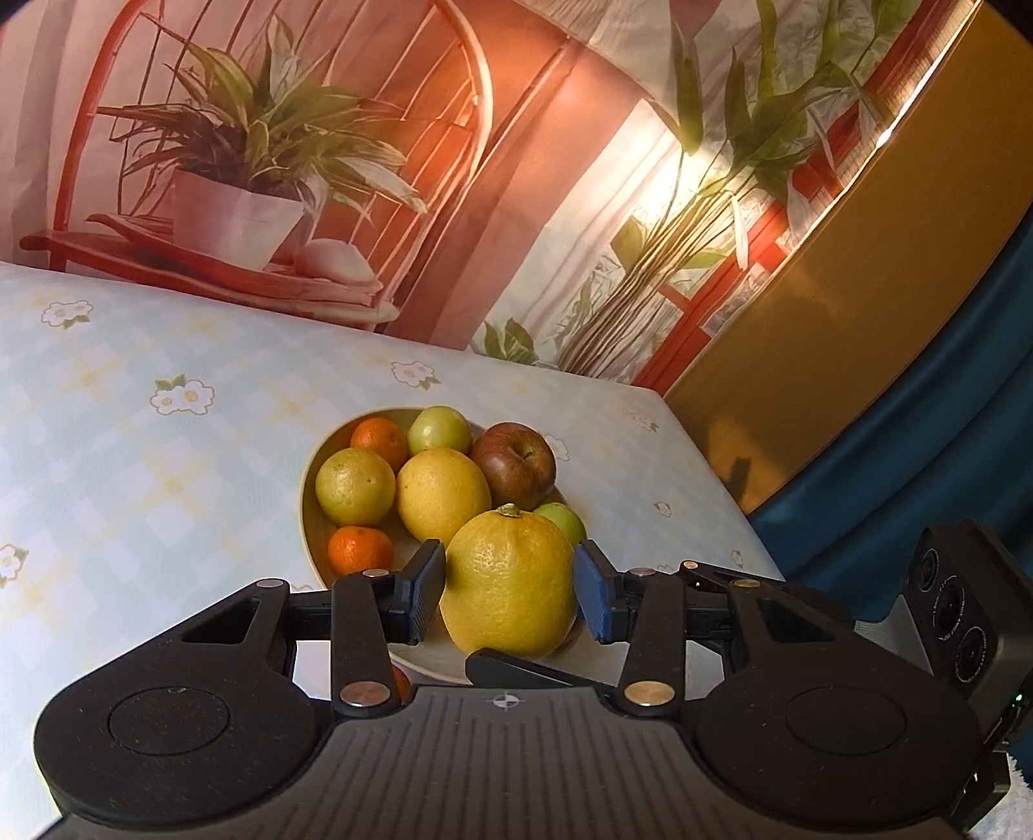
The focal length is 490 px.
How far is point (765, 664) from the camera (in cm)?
6.0
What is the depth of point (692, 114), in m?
0.43
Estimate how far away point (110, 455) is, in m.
0.21
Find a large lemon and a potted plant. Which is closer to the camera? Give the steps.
Large lemon: pixel (507, 599), depth ≈ 14.7 cm
Potted plant: pixel (256, 150), depth ≈ 33.5 cm
Depths: 14.7 < 33.5
Answer: large lemon
